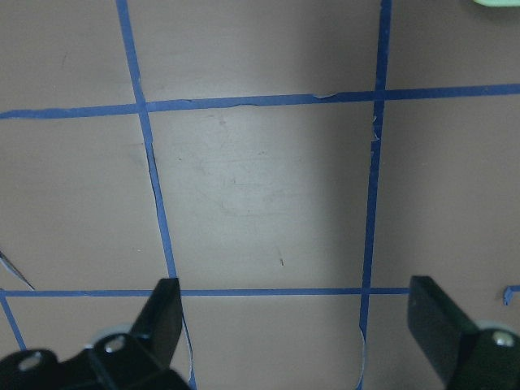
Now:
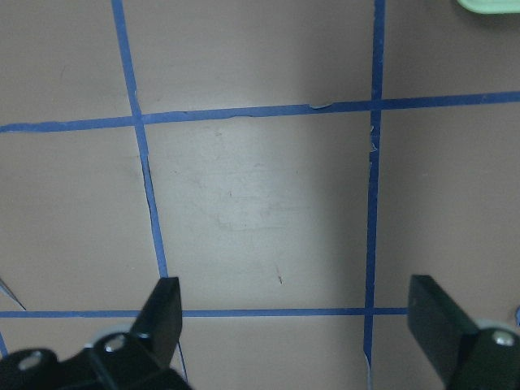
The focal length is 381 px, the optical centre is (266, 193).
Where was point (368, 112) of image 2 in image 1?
[371, 102]
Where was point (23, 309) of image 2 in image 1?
[32, 289]
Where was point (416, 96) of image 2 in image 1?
[419, 87]
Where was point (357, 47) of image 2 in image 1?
[363, 37]
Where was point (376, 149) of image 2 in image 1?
[378, 139]
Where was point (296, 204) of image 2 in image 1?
[298, 191]
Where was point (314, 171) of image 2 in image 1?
[317, 160]
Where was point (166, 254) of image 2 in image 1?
[171, 238]
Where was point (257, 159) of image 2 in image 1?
[261, 147]
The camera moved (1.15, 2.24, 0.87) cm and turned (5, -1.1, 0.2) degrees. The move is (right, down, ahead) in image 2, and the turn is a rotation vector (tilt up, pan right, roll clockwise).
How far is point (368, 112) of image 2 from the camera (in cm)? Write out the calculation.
In image 1: (371, 102)
Lens distortion: small
Corrected for the turn = (371, 102) rotated by (-5, 1.1, -0.2) degrees = (377, 136)
Disparity in y = 136 - 112 = 24 px
Pixels from centre = 136 - 193 = -57 px
Depth = (focal length × move down - pixels from centre × move ahead) / disparity = (381 × 2.24 - (-57) × 0.87) / 24 = (853.44 - (-49.59)) / 24 = 903.03 / 24 = 37.6 cm
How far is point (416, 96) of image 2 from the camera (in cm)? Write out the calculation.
In image 1: (419, 87)
Lens distortion: small
Corrected for the turn = (419, 87) rotated by (-5, 1.1, -0.2) degrees = (424, 121)
Disparity in y = 121 - 96 = 25 px
Pixels from centre = 121 - 193 = -72 px
Depth = (focal length × move down - pixels from centre × move ahead) / disparity = (381 × 2.24 - (-72) × 0.87) / 25 = (853.44 - (-62.64)) / 25 = 916.08 / 25 = 36.6 cm
